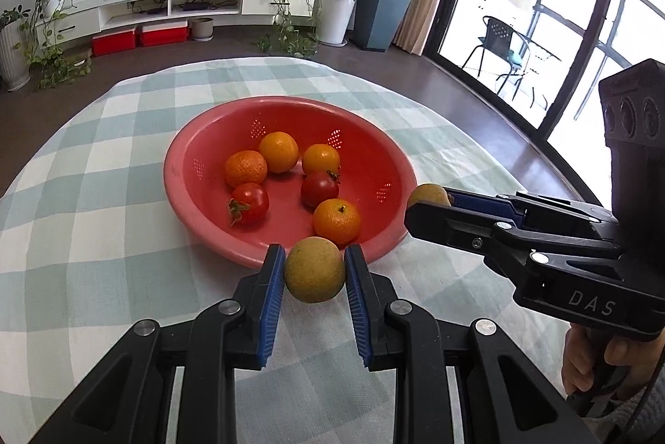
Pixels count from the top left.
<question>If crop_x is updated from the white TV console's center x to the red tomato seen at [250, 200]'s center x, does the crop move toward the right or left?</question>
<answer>right</answer>
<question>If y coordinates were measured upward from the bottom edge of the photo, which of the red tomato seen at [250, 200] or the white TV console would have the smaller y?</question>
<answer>the red tomato</answer>
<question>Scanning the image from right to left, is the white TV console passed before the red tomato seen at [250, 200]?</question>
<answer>no</answer>
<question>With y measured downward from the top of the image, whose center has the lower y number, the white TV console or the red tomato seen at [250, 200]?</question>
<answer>the white TV console</answer>
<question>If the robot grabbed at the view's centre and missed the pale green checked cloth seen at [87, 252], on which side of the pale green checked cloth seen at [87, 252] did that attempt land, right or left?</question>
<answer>right</answer>
